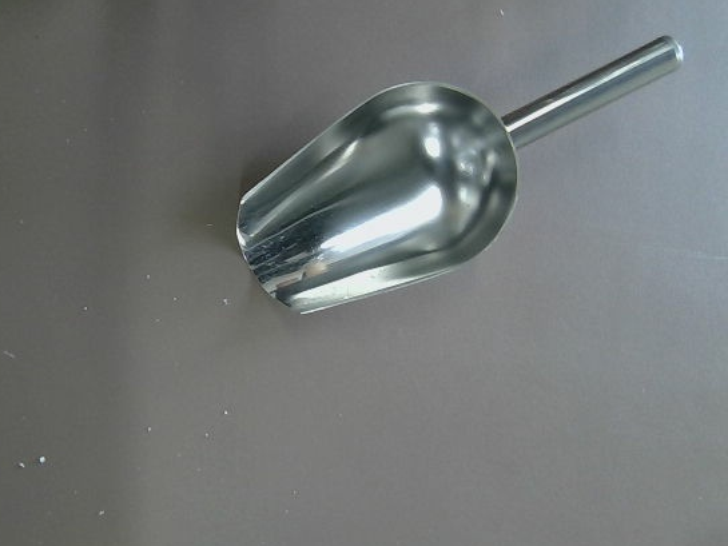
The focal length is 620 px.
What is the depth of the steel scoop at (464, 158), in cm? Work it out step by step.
Actual size ≈ 8.3 cm
Edges: (413, 82), (506, 219)
Apparent size = √((506 − 413)² + (219 − 82)²) = 166 px
Distance from the camera = focal length × actual size ÷ apparent size = 620 × 8.3 ÷ 166 = 31.0 cm
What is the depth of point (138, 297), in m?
0.33
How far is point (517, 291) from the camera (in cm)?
35.6
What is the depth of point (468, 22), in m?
0.34
